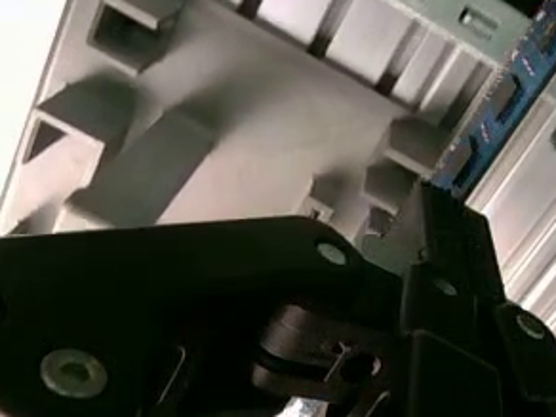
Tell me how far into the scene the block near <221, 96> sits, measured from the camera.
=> Estimated at 16.4 in.
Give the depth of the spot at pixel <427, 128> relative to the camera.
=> Roughly 15.7 in.
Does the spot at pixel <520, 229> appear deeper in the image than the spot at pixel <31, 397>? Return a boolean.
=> true
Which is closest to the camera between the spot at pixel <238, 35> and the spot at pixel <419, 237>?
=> The spot at pixel <419, 237> is closer.
